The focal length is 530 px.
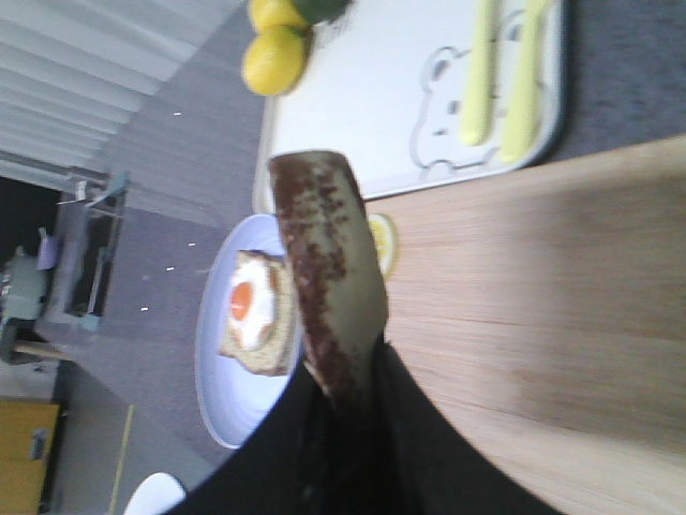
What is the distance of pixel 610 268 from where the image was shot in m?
0.244

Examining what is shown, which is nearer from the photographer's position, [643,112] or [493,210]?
[643,112]

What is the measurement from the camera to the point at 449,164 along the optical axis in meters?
0.364

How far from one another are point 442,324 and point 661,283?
0.125 meters

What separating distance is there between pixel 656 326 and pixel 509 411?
0.084m

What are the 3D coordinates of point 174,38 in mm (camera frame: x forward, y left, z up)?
(922, 287, 358)

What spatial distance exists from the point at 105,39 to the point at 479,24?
0.821 m

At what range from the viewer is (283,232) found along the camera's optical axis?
9.4 centimetres

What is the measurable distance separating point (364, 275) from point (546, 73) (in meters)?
0.265

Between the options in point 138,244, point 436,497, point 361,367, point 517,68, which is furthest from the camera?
point 138,244

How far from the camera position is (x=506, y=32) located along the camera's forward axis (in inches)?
13.60

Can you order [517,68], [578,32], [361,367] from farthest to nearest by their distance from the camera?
[517,68]
[578,32]
[361,367]

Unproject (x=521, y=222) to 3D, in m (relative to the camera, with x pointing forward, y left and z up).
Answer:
(0.289, -0.099, 0.012)

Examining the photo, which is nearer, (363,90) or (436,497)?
(436,497)

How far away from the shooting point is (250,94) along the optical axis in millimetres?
706

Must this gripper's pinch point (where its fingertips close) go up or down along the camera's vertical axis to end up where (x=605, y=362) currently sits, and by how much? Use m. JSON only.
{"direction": "down", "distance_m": 0.020}

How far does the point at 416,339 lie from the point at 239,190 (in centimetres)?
39.7

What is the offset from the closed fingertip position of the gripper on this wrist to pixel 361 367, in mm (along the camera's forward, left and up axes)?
(-18, -1, 9)

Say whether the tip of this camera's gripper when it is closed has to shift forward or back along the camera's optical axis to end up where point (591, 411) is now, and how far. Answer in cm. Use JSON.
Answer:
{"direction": "forward", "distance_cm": 12.1}

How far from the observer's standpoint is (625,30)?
0.924 ft

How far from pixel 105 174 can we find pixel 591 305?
1.436m

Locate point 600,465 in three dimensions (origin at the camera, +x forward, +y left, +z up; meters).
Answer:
(0.229, -0.112, -0.095)

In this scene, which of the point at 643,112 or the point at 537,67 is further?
the point at 537,67

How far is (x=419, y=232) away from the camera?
35.4cm

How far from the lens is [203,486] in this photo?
0.068m

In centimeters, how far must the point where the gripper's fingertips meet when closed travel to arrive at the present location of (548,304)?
18.0

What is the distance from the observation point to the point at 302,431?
80 millimetres
